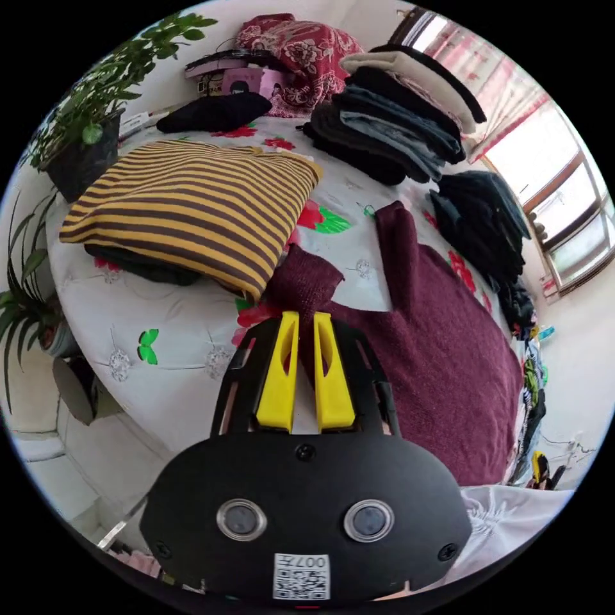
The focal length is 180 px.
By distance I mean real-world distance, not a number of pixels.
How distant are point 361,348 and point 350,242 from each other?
18.9 cm

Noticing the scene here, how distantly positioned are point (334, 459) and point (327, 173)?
0.399m

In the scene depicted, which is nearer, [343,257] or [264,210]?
[264,210]

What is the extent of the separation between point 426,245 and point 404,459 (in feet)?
1.200

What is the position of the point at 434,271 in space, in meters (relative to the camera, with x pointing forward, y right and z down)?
(0.277, 0.229, -0.073)

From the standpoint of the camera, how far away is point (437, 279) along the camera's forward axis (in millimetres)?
273

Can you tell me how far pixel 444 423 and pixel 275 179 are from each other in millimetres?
385

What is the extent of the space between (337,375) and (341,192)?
0.315 meters

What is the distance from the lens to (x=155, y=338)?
5.00 inches

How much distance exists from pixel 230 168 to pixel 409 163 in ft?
1.260

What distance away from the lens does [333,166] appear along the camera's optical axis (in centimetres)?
30.9

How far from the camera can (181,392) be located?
12.1cm

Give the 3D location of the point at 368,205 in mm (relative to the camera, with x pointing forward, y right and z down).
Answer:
(289, 110, -196)

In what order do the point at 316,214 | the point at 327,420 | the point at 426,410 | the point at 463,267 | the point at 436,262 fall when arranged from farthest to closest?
the point at 463,267 → the point at 436,262 → the point at 316,214 → the point at 426,410 → the point at 327,420

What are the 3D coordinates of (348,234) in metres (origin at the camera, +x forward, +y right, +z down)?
(0.242, 0.057, -0.111)

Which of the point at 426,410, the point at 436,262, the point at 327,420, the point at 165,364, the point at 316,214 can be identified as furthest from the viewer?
the point at 436,262

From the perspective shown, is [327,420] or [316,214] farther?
[316,214]

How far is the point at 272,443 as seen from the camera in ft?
0.157

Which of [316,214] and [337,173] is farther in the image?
[337,173]

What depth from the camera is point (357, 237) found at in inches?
9.68

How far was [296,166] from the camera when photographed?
0.657 ft

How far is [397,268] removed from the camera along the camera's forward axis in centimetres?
23.5

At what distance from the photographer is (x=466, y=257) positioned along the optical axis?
374mm
